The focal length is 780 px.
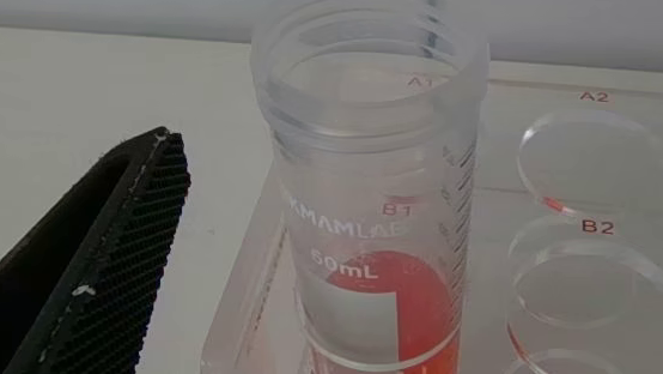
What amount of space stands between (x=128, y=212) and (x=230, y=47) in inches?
8.30

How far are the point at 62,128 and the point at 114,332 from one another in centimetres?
19.8

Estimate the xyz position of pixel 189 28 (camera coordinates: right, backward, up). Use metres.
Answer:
(-0.055, -0.315, 0.063)

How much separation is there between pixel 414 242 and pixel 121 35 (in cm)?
23.8

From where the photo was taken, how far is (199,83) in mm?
292

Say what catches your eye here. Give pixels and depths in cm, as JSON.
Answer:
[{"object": "ribbed red-pigment tube", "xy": [378, 216], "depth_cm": 10.4}]

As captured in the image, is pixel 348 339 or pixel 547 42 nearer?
pixel 348 339

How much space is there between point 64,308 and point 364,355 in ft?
0.174

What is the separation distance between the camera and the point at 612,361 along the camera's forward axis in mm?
188

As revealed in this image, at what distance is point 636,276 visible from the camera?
20.5cm

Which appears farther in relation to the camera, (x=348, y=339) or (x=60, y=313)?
(x=348, y=339)

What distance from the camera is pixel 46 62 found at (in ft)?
1.011

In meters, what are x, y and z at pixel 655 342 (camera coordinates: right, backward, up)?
(0.082, -0.190, -0.039)

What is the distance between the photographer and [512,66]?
28.0cm

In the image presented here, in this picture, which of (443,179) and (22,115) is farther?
(22,115)

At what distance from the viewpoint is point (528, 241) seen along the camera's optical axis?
21.8 centimetres

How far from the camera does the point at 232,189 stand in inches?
9.98

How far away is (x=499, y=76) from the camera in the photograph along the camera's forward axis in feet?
0.912
